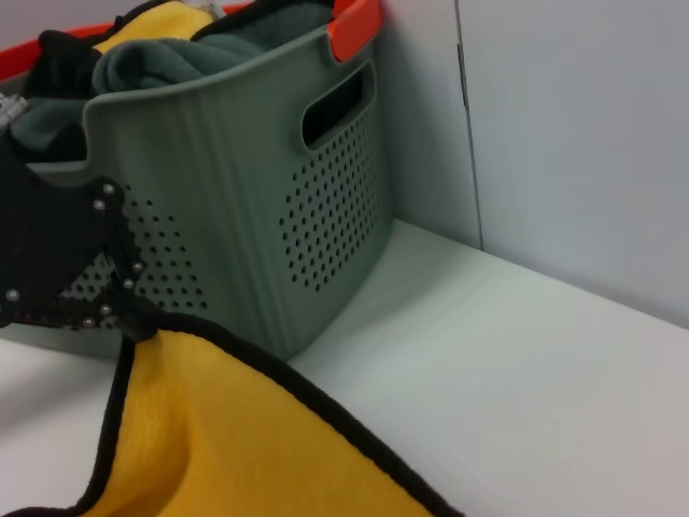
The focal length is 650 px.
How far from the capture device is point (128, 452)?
326mm

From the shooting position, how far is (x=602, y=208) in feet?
1.36

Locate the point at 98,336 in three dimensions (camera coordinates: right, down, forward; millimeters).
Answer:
(-182, 55, 471)

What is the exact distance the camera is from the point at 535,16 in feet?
1.30

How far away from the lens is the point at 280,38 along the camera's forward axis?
39.7 centimetres

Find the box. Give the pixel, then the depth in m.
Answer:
[270, 193], 0.372 m

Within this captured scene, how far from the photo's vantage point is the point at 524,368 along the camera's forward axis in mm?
393

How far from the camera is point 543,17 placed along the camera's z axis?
1.286 feet

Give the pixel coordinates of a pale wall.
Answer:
[581, 140]

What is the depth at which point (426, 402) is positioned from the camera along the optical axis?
381 millimetres

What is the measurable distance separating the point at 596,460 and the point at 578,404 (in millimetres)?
40

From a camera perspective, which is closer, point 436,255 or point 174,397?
point 174,397

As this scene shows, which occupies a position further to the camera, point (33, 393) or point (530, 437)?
point (33, 393)

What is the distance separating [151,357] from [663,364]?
11.16 inches

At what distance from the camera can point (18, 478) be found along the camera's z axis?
0.39m

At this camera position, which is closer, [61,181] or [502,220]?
[61,181]

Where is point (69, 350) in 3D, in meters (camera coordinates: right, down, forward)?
(-0.213, 0.068, 0.497)

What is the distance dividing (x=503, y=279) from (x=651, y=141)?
150mm

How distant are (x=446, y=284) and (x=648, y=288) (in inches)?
5.44

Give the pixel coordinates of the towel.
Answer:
(215, 443)
